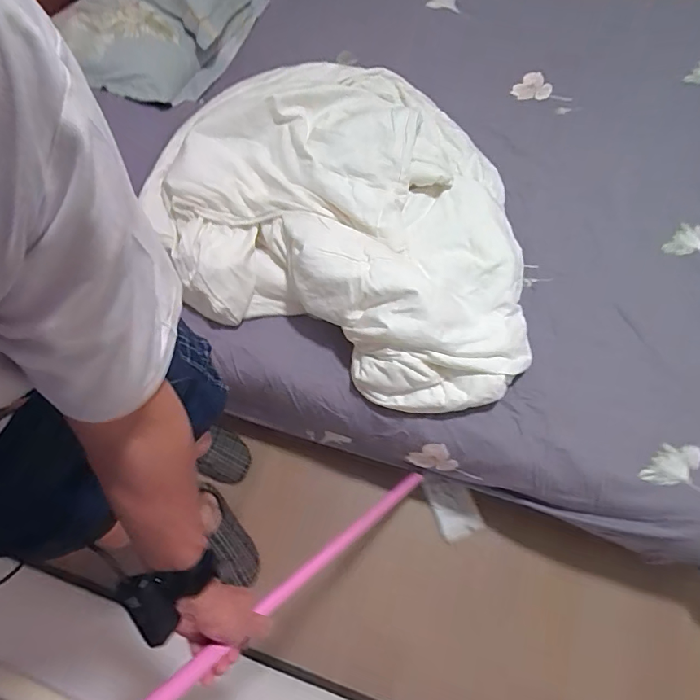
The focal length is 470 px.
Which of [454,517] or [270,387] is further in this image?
[454,517]

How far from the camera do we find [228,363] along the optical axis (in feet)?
3.76

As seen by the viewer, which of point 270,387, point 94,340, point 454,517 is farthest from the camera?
point 454,517

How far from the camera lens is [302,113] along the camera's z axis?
3.660ft

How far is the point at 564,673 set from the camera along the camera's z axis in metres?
1.20

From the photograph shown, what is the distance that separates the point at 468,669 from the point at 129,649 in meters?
0.85

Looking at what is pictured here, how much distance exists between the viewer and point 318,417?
1.16 metres

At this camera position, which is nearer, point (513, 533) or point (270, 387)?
point (270, 387)

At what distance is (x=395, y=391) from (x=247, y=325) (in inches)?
16.19

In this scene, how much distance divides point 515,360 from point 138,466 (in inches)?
33.09

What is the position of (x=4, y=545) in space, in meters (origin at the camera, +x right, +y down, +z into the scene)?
(-0.456, 0.258, 0.622)

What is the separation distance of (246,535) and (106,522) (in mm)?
654

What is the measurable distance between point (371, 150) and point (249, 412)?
720 millimetres

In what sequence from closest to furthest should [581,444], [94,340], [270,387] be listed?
1. [94,340]
2. [581,444]
3. [270,387]

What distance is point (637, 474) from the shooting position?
0.99m

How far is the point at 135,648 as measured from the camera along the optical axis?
98.7 centimetres

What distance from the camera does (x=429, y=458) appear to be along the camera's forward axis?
3.623 feet

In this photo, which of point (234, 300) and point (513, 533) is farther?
point (513, 533)

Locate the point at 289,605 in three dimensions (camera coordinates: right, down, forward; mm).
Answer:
(-176, 741, 1369)

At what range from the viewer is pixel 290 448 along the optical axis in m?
1.37

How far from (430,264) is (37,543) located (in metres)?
0.86

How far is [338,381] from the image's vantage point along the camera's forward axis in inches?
42.89

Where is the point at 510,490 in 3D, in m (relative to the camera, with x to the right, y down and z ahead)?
(0.372, 0.325, 1.091)
